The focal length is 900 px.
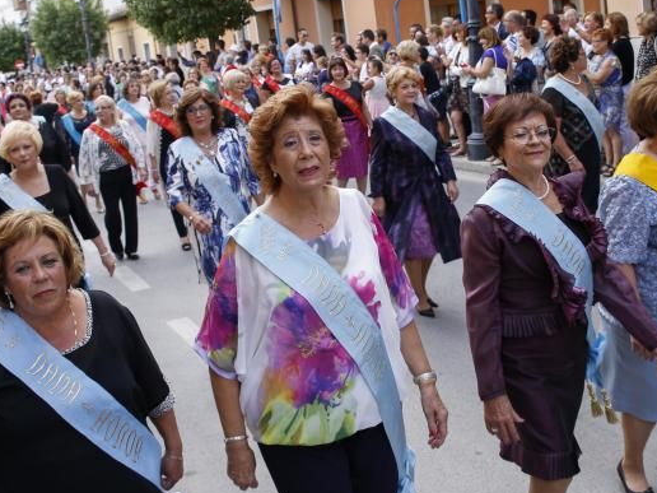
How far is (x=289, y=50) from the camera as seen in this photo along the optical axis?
18983mm

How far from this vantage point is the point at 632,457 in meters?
3.79

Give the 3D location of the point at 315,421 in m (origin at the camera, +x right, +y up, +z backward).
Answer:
(-0.04, -0.50, -2.63)

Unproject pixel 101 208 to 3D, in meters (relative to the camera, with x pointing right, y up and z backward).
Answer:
(-3.16, 0.54, -12.55)

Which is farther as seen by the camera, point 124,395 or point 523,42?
point 523,42

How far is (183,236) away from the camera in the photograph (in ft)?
31.5

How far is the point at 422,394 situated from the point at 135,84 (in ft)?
34.9

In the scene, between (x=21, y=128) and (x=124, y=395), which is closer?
(x=124, y=395)

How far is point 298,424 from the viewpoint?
2632mm

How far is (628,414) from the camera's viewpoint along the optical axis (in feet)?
12.0

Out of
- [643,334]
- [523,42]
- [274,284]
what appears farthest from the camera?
[523,42]

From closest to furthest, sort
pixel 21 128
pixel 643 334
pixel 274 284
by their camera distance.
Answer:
1. pixel 274 284
2. pixel 643 334
3. pixel 21 128

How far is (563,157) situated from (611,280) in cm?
282

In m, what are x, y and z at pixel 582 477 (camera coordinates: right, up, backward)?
(1.14, -1.03, -4.08)

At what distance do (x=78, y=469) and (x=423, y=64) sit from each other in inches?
382

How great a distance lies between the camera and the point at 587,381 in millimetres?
3888

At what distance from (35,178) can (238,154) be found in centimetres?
132

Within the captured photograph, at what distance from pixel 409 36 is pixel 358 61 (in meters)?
7.33

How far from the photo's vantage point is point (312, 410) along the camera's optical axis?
8.64ft

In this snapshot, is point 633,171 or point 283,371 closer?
point 283,371

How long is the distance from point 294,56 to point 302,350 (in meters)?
16.3

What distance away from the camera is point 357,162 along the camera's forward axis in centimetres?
995

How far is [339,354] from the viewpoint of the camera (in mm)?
2649
